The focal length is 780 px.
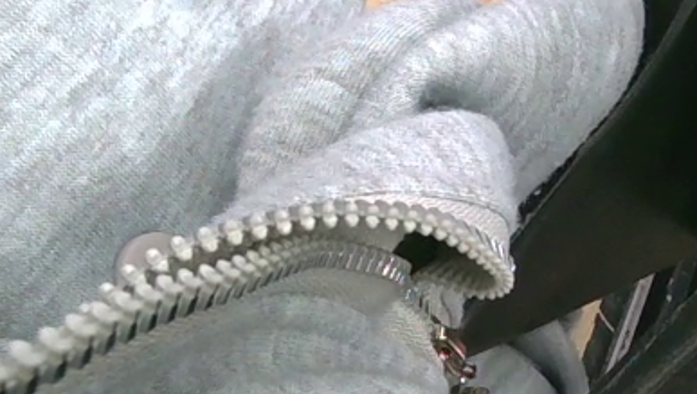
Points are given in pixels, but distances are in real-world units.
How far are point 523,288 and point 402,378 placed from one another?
0.226ft

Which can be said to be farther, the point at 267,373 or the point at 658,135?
the point at 658,135

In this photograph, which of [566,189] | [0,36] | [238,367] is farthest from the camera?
[566,189]

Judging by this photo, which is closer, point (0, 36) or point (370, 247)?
point (370, 247)

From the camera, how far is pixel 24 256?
0.114m

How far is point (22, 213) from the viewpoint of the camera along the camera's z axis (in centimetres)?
11.6

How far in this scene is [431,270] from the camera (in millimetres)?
107

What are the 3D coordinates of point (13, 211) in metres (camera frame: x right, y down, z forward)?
(-0.045, 0.002, 0.115)

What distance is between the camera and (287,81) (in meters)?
0.130

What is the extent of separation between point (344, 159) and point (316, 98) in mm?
21

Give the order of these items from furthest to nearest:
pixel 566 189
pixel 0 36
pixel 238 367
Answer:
1. pixel 566 189
2. pixel 0 36
3. pixel 238 367

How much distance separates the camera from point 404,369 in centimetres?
10.2

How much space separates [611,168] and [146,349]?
104 mm

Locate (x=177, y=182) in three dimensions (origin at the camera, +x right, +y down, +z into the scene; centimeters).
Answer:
(-2.8, -0.2, 13.7)

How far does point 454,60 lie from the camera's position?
0.410 ft

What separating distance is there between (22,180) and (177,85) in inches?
1.32

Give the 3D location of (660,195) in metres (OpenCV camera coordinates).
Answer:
(0.070, -0.001, 0.167)

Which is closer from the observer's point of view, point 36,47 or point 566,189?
point 36,47

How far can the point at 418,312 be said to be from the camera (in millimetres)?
106

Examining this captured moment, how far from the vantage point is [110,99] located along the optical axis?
13.1 centimetres

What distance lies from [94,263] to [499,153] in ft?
0.206

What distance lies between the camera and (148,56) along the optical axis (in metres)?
0.139
